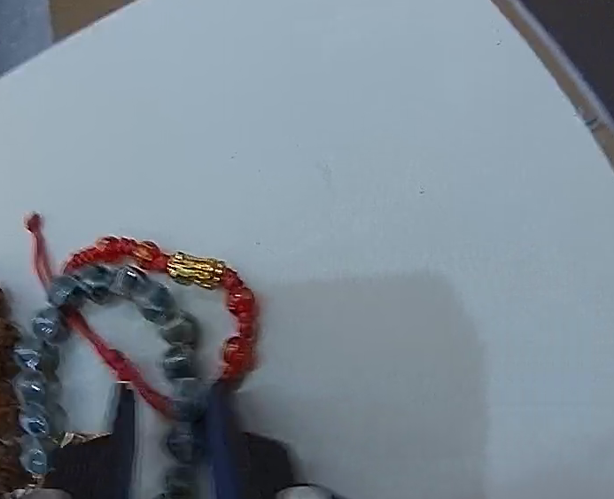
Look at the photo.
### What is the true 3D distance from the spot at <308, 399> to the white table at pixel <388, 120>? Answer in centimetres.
7.7 centimeters

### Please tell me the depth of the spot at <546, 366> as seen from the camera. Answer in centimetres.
11.9 centimeters

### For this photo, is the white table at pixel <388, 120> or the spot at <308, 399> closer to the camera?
the spot at <308, 399>

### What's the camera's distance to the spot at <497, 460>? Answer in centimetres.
11.4 centimeters

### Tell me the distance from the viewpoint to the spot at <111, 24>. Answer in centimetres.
18.5 centimeters

